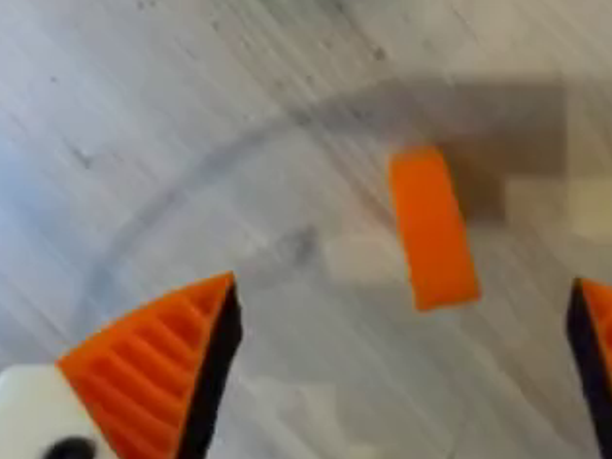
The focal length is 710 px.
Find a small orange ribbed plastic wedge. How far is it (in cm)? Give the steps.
Location: (432, 226)
Edges: (399, 234), (464, 220)
Apparent size = √((464 − 399)² + (234 − 220)²) = 66 px
True size ≈ 2.0 cm
Depth = focal length × true size / apparent size = 710 × 2.0 / 66 = 21.5 cm
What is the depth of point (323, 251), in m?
0.299
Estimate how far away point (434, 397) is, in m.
0.315
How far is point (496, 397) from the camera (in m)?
0.315
